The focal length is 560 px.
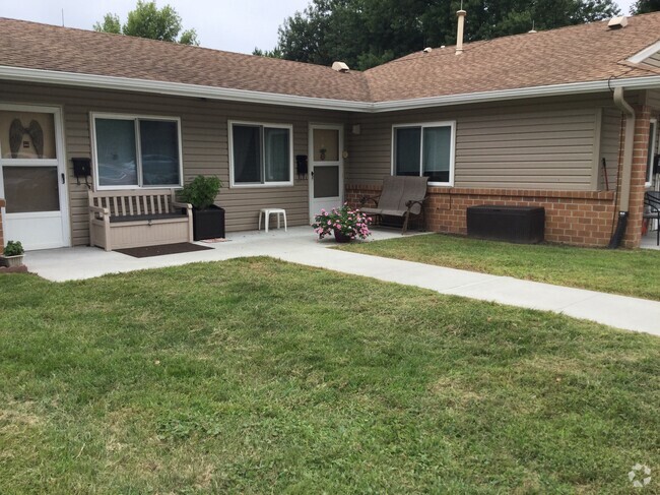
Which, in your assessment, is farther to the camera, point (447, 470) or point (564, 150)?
point (564, 150)

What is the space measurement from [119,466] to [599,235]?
7.71 m

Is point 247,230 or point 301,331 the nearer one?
point 301,331

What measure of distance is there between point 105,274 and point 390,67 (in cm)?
937

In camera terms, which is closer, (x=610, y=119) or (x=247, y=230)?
(x=610, y=119)

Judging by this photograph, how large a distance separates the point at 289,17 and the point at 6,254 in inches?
1184

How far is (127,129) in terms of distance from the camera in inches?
339

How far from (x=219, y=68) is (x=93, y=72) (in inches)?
116

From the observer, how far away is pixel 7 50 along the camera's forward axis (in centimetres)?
732

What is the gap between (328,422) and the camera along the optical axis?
278cm

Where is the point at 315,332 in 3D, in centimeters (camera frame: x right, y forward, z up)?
(-11, 409, -62)

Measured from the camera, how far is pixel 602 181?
838 cm

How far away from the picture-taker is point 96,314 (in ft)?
14.9

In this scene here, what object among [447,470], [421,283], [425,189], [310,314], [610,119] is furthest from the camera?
[425,189]

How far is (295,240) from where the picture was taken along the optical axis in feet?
29.6

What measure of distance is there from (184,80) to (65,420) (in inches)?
265

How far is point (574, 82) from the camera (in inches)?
309

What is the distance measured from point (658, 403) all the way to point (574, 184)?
20.0ft

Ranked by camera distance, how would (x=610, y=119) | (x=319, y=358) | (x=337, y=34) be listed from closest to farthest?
1. (x=319, y=358)
2. (x=610, y=119)
3. (x=337, y=34)

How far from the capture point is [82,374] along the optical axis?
3.30 m

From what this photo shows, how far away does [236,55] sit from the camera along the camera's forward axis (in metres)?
11.5

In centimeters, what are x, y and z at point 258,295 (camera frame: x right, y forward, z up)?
(-66, 516, -44)

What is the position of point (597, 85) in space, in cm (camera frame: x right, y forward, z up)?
(363, 759, 219)
